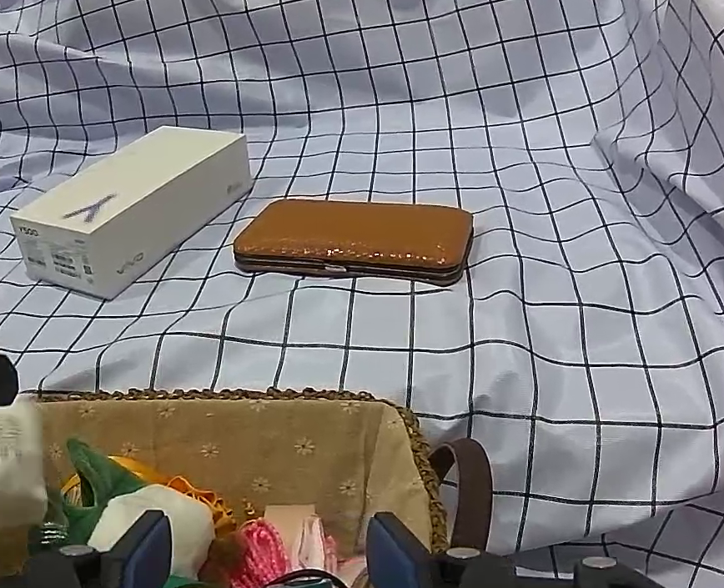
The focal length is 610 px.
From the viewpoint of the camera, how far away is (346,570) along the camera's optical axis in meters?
0.243

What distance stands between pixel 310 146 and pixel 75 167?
25.6 cm

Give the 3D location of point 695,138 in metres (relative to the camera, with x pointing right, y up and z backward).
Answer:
(0.238, 0.115, -0.389)

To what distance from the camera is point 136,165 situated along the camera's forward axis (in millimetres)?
460

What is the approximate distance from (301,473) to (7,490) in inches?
5.93

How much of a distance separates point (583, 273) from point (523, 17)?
0.296 m

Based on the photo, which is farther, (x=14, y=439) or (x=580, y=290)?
(x=580, y=290)

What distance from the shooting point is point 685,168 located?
1.255 ft

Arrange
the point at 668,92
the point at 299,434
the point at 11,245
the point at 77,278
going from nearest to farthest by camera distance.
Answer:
1. the point at 299,434
2. the point at 77,278
3. the point at 668,92
4. the point at 11,245

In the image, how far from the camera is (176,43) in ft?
1.944

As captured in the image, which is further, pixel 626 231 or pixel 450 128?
pixel 450 128

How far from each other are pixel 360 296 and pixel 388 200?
147mm

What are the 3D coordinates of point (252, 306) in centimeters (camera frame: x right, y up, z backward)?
(-6.4, -0.7, -36.2)

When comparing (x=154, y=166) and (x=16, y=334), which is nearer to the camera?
(x=16, y=334)

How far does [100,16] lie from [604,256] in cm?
52.5

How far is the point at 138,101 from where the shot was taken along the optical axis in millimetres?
602

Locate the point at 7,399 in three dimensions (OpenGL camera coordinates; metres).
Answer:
(-0.108, -0.030, -0.168)

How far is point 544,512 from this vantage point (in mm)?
289

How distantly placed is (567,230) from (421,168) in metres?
0.158

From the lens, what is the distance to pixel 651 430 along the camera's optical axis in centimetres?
29.1

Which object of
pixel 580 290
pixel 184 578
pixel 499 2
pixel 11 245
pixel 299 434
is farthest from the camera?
pixel 499 2

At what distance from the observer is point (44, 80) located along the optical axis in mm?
579

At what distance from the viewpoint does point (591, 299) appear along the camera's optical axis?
14.08 inches
